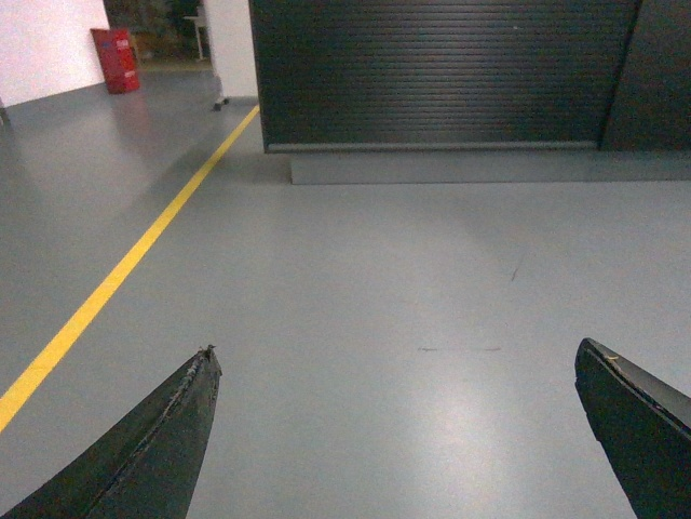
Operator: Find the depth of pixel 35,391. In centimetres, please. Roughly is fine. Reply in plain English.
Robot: The camera sees pixel 35,391 at a depth of 87 cm.
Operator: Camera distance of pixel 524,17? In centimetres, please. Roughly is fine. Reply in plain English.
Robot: Pixel 524,17 is at a depth of 149 cm.
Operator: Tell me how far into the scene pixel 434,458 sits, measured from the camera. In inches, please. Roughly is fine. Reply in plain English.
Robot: Measured from the camera, pixel 434,458 is 29 in away.
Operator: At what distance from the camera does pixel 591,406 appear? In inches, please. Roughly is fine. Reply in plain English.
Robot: In this image, the depth of pixel 591,406 is roughly 4 in.
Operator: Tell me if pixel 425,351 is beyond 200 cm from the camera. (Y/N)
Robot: N
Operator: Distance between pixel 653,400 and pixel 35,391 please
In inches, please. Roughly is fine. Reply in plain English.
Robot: Pixel 35,391 lies at a distance from pixel 653,400 of about 42 in.
